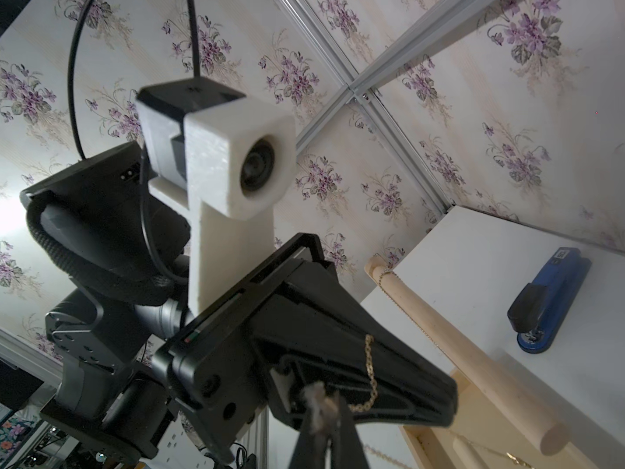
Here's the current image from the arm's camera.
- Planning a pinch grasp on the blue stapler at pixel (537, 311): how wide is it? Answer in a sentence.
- I'd say 6.6 cm.
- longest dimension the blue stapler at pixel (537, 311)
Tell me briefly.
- Around 15.1 cm, longest side.
